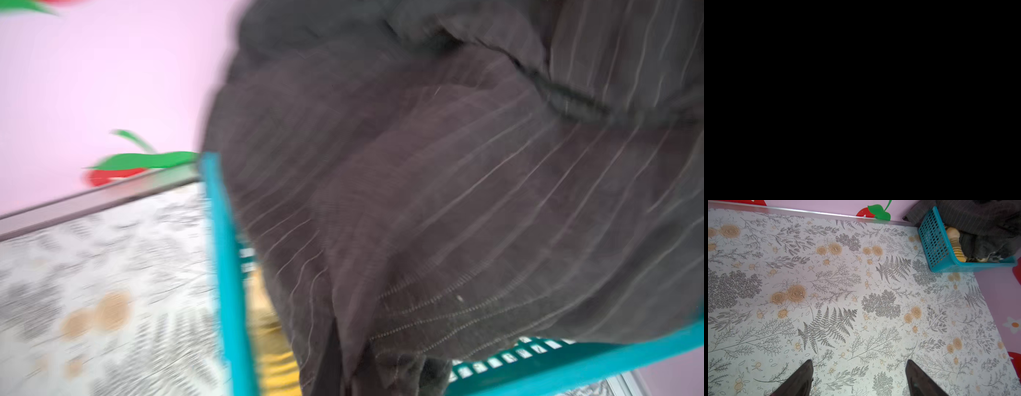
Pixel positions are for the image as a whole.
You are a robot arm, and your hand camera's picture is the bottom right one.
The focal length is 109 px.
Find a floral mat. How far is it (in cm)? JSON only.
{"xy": [860, 285], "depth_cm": 33.7}
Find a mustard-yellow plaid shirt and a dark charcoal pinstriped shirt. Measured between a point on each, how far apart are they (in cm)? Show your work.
Mustard-yellow plaid shirt: at (955, 244), depth ≈ 33.2 cm
Dark charcoal pinstriped shirt: at (979, 218), depth ≈ 32.2 cm
Gap across the image ≈ 8.8 cm
Depth gap = 33.2 − 32.2 = 1.0 cm
Distance = √(gap across the image² + depth gap²) = √(8.8² + 1.0²) = 8.9 cm
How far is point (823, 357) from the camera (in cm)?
26.4
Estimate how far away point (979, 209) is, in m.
0.329
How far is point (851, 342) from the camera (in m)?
0.289
